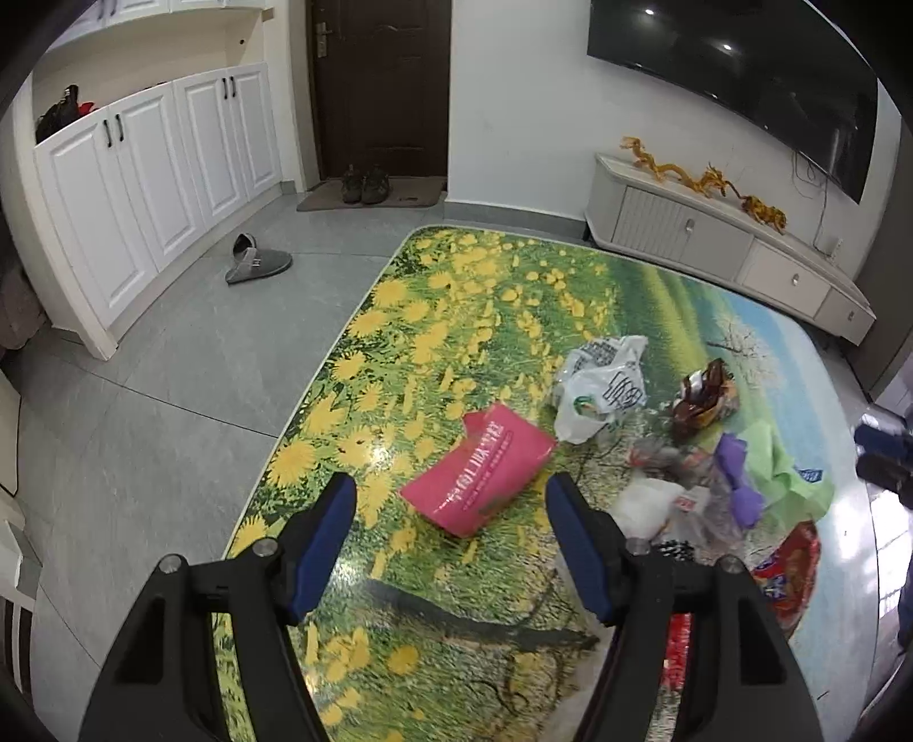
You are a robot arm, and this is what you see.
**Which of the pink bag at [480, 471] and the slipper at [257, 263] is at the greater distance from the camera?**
The slipper

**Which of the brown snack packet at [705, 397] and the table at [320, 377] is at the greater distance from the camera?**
The table

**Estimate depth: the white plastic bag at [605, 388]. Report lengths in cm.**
18.2cm

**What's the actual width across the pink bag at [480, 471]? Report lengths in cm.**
4.0cm

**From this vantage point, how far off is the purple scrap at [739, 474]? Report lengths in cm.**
15.8cm

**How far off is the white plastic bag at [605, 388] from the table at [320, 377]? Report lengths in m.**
0.192m

